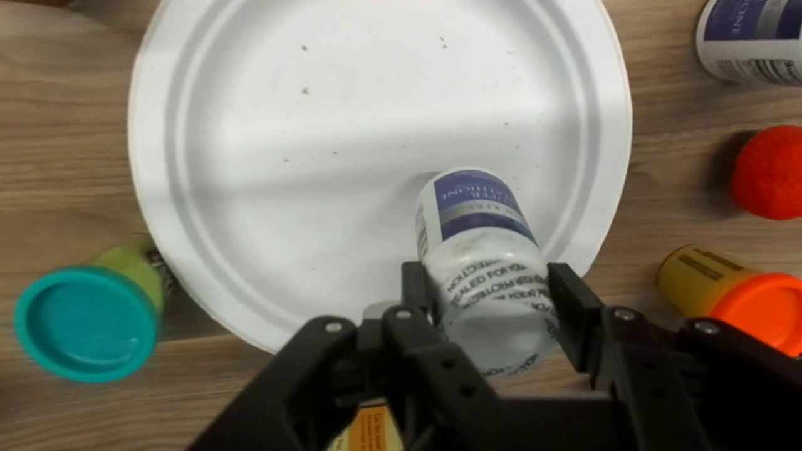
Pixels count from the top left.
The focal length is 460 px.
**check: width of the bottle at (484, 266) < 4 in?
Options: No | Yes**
Yes

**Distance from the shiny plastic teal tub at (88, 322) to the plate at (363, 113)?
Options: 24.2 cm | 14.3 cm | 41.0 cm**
14.3 cm

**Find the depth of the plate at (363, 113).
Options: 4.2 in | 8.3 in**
8.3 in

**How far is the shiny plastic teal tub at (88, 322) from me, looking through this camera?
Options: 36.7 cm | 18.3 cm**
18.3 cm

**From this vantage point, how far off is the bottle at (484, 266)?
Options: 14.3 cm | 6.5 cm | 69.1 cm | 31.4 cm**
14.3 cm

